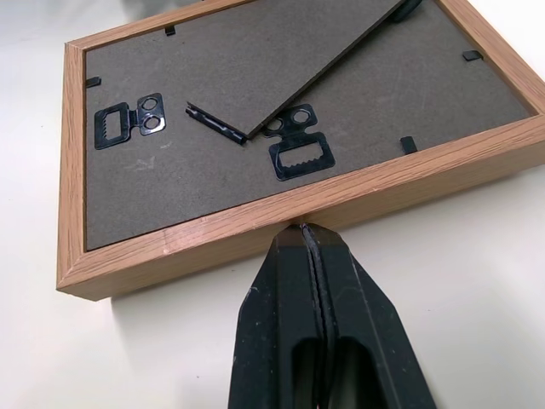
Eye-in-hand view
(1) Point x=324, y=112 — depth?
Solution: 118 mm
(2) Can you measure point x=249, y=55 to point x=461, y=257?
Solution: 110 mm
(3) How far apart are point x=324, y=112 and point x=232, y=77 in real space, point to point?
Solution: 39 mm
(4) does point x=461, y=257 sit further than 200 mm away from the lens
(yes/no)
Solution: No
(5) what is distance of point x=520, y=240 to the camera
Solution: 116 mm
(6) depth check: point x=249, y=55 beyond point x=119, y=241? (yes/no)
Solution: Yes
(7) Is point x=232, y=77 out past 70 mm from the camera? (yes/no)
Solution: Yes
